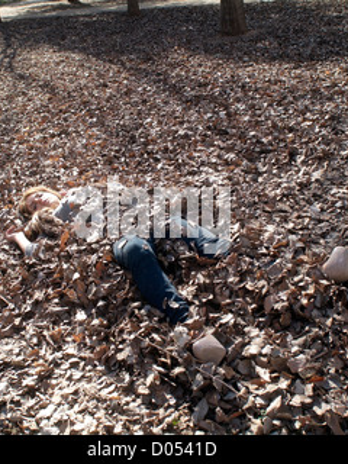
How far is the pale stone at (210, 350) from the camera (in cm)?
261.9
